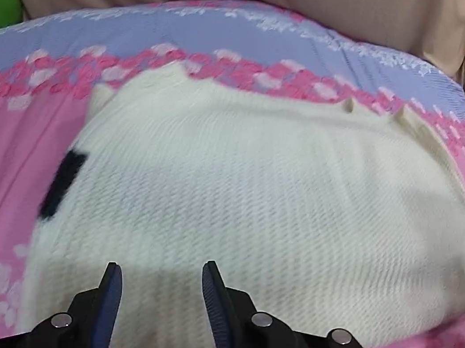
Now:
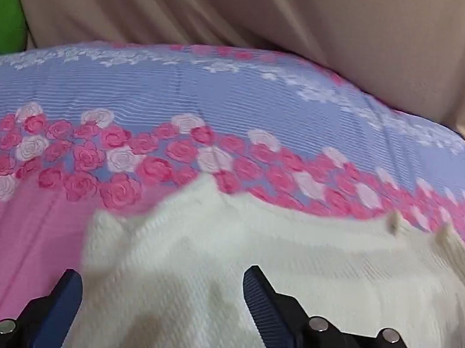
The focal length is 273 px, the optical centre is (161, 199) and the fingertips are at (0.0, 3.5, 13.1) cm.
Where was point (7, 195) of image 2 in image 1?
[25, 105]
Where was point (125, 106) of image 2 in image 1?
[114, 42]
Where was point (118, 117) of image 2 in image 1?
[109, 49]
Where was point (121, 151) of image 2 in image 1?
[113, 68]
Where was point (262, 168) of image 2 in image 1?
[225, 70]
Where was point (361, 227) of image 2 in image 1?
[316, 106]
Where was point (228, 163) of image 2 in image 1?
[197, 68]
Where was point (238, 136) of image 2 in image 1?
[205, 53]
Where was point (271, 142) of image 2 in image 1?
[234, 56]
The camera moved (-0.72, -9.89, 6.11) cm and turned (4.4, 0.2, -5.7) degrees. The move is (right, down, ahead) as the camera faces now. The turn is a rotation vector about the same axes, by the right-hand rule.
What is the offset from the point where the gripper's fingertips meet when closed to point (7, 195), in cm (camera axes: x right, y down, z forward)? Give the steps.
Match in image 1: (25, 105)
Lens distortion: too large to triangulate
Depth: about 21.9 cm
Right of the camera: about -13.8 cm
Down from the camera: about -0.4 cm
From the fingertips = (right, down, depth) - fingertips = (-13.8, -0.4, 21.9) - (0.0, 3.5, 13.1) = (-13.8, -3.9, 8.8) cm
Would the fingertips close on that exact spot? no
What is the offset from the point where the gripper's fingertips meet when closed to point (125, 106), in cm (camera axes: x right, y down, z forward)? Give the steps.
Match in image 1: (114, 42)
Lens distortion: too large to triangulate
Depth: about 29.9 cm
Right of the camera: about -4.1 cm
Down from the camera: about -10.7 cm
From the fingertips = (right, down, depth) - fingertips = (-4.1, -10.7, 29.9) - (0.0, 3.5, 13.1) = (-4.1, -14.2, 16.8) cm
Would the fingertips close on that exact spot? no
